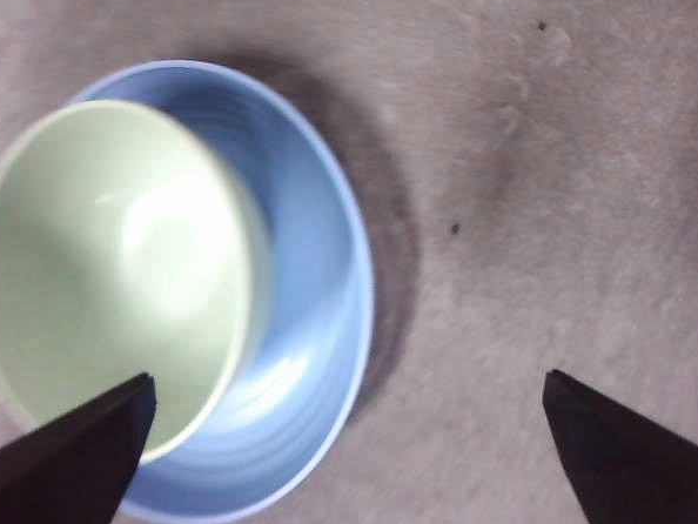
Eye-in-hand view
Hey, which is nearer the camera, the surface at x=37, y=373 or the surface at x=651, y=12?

the surface at x=651, y=12

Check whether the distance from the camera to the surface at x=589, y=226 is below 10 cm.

no

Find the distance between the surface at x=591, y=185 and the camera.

19 cm

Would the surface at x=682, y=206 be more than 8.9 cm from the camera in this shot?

yes

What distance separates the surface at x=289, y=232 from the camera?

23 cm

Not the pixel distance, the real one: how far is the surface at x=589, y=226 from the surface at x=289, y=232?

12 cm

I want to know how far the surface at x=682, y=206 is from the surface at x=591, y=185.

3 cm

